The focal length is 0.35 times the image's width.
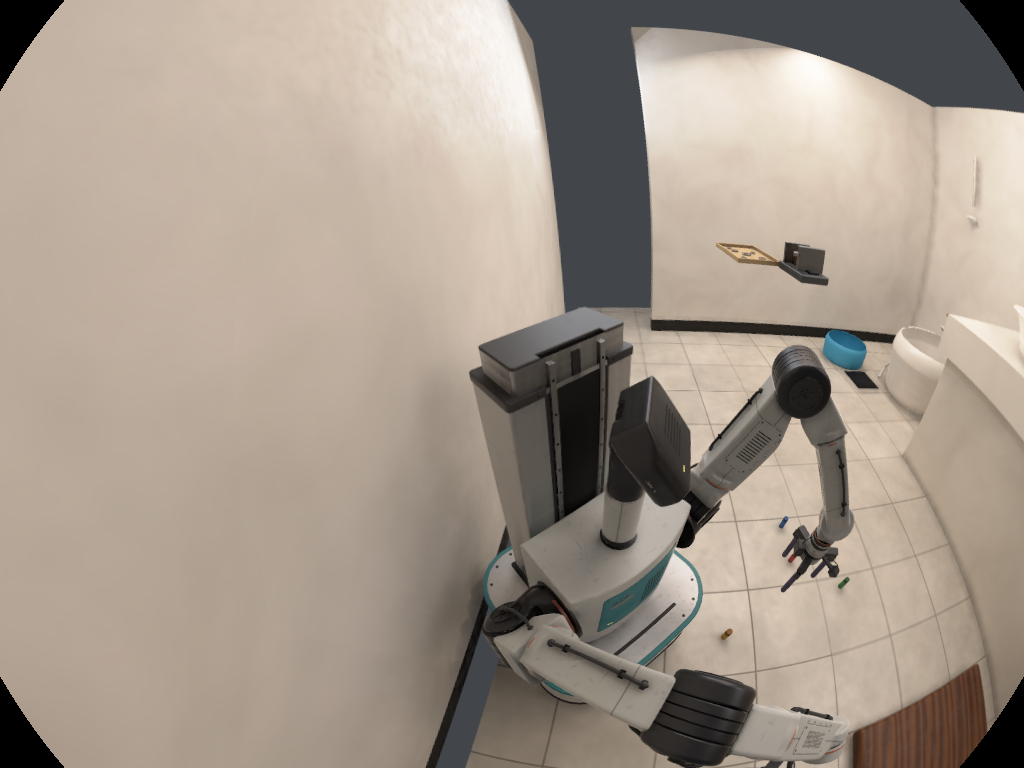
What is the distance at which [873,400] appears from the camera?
4.685ft

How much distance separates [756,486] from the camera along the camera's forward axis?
1220 mm

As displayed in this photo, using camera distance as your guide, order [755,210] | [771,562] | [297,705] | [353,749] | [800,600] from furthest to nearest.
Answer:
[755,210]
[771,562]
[800,600]
[353,749]
[297,705]

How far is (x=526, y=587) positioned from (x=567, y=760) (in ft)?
1.809

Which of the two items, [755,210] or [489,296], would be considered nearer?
[489,296]

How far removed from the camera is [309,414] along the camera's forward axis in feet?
1.232

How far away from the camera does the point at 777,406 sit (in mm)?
495

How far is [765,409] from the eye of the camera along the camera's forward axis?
51.0 centimetres

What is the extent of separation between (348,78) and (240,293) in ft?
1.216

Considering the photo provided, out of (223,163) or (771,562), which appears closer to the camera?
(223,163)

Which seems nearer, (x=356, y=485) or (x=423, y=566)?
(x=356, y=485)

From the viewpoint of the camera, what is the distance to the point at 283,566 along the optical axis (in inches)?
12.23

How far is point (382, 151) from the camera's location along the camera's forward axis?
465mm

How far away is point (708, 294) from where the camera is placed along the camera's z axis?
227.9 centimetres

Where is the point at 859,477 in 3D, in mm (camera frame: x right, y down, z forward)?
(1642, 442, 1062)

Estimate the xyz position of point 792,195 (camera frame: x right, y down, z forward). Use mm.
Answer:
(1960, -1317, 1686)

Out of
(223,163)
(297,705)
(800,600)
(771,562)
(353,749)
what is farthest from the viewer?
(771,562)

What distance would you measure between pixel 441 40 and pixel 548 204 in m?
1.551

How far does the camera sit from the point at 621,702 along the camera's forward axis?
0.889 ft

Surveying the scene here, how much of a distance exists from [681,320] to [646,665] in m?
2.318

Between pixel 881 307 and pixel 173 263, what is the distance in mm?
3838

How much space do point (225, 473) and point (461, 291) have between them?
0.652 m

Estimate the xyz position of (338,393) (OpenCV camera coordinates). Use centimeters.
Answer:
(-22.7, 1.2, 42.7)
